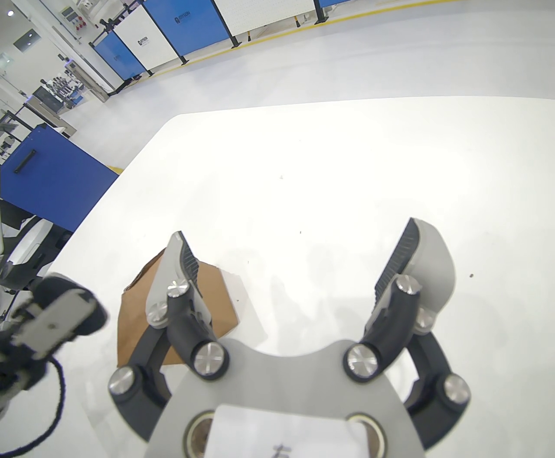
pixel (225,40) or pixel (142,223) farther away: pixel (225,40)
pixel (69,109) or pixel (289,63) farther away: pixel (69,109)
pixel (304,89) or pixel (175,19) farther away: pixel (175,19)
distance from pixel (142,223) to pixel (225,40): 4.56m
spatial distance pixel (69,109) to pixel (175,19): 3.53m
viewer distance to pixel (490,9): 1.41m
